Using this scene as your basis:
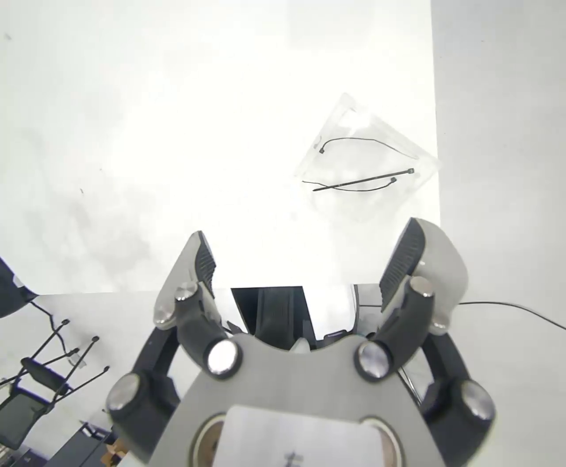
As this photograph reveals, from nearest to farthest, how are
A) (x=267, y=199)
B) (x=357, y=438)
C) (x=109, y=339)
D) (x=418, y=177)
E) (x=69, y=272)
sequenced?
(x=357, y=438) < (x=418, y=177) < (x=267, y=199) < (x=69, y=272) < (x=109, y=339)

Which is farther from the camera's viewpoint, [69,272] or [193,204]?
[69,272]

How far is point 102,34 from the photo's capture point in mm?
227

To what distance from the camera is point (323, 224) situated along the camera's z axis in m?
0.24

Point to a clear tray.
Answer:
[349, 101]

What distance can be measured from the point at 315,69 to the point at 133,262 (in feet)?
1.43

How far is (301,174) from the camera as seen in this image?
222 mm

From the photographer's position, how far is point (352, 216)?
0.730ft

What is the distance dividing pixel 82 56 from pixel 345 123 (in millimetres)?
339

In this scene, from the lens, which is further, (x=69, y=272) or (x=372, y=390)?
(x=69, y=272)

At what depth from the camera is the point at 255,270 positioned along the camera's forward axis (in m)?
0.29

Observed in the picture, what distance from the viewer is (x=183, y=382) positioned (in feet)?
6.67

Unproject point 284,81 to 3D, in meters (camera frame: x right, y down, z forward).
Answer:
(-0.015, -0.135, 0.193)

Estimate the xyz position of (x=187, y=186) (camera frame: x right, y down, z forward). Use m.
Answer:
(-0.156, -0.044, 0.272)

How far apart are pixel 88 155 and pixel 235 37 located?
11.63 inches

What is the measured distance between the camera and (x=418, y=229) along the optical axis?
0.301 ft

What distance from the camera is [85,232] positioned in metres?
0.38

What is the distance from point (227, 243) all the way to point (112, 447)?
4.67 meters
